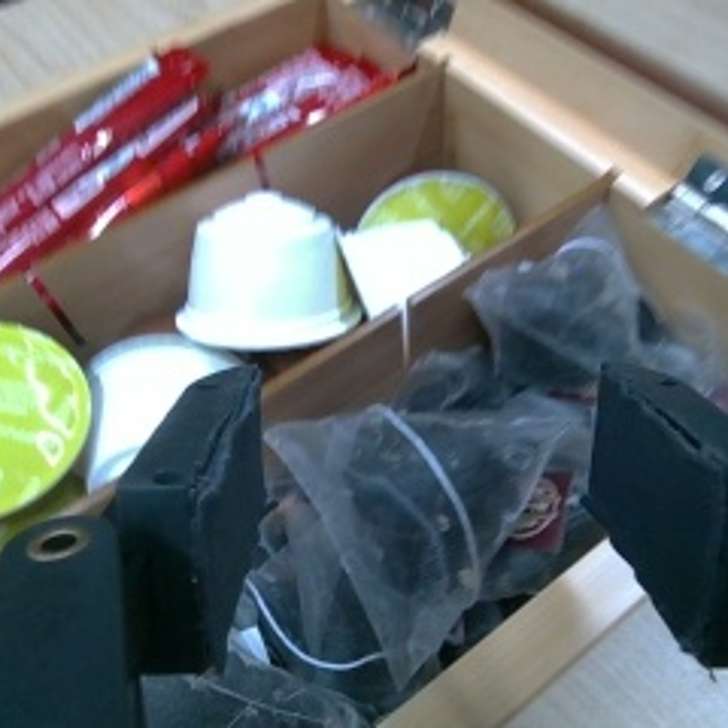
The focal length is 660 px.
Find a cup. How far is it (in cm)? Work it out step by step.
Position in the image: (268, 304)
Endpoints: (268, 192), (268, 350)
Size in pixels = 350 - 192 = 158 px
True size: about 4.4 cm
Distance = focal length * true size / size in pixels = 660 * 4.4 / 158 = 18.4 cm
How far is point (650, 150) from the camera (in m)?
0.174
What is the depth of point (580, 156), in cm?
18.0
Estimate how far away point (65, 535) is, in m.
0.066
